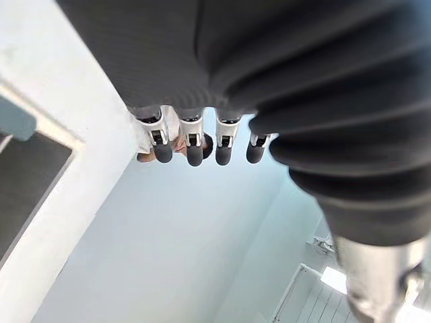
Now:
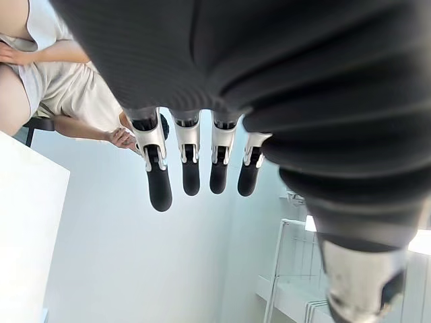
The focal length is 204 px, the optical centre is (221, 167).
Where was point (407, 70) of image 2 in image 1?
on the gripper
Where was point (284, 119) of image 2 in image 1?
on the gripper
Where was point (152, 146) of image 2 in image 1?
moved
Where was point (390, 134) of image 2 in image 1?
on the gripper
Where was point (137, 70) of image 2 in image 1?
on the gripper
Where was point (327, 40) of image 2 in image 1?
on the gripper
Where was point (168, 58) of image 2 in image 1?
on the gripper
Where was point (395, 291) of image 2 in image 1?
on the gripper
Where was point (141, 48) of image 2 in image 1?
on the gripper
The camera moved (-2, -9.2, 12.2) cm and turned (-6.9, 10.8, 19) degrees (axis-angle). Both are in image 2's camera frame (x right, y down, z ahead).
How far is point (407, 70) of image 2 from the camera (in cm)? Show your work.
Match in image 1: it moves with the camera, so can't triangulate
Estimated depth ≈ 5.2 cm
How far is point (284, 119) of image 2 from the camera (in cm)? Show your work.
Match in image 1: it moves with the camera, so can't triangulate
Estimated depth ≈ 6.5 cm
